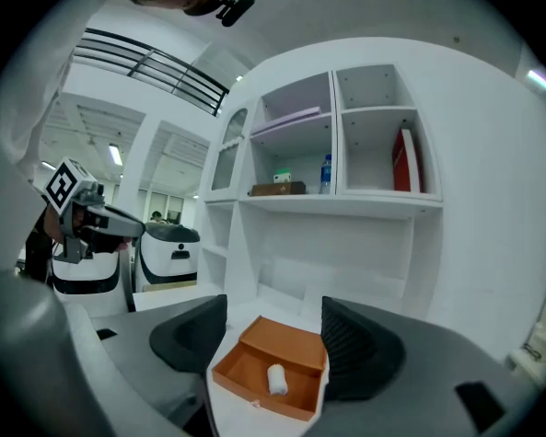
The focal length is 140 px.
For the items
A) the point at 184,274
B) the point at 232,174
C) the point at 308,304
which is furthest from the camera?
the point at 184,274

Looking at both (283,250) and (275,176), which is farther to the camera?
(283,250)

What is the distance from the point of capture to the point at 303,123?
1.583ft

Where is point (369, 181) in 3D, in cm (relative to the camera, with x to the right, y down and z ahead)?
(41.7, -16.4, 52.2)

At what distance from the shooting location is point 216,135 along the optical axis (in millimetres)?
1693

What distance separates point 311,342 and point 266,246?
578 millimetres

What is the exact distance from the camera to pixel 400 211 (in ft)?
1.106

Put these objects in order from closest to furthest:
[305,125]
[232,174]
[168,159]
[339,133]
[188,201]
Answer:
[339,133] < [305,125] < [232,174] < [168,159] < [188,201]

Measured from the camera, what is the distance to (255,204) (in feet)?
2.120

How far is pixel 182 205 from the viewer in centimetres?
550.4

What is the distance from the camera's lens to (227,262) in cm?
58.0

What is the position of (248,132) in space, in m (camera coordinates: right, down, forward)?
(-0.124, -0.430, 0.627)

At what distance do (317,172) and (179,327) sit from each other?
0.734 metres

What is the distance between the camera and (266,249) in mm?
836

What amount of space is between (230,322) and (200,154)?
269.9 cm

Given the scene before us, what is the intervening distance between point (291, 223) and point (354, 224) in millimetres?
328

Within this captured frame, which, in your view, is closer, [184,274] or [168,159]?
[184,274]

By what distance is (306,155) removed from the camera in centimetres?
71.3

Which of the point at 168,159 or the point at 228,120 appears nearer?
the point at 228,120

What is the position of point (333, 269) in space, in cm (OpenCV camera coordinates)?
(28.2, 23.4, 58.8)

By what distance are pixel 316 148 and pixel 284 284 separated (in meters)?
0.741

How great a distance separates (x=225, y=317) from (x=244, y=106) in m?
0.981

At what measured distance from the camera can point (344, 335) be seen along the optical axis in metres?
0.053
